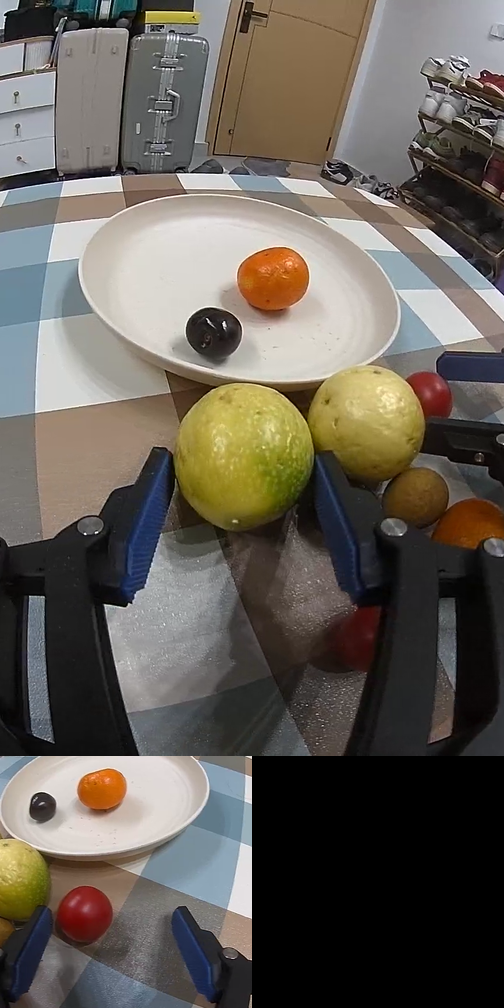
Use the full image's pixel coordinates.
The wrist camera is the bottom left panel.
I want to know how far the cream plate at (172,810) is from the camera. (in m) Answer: roughly 0.180 metres
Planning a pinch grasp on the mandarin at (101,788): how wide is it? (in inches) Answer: roughly 1.6 inches
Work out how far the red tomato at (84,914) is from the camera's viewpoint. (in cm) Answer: roughly 10.4 centimetres
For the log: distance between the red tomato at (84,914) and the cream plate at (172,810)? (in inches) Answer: roughly 4.8 inches
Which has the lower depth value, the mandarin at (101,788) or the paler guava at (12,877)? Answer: the paler guava
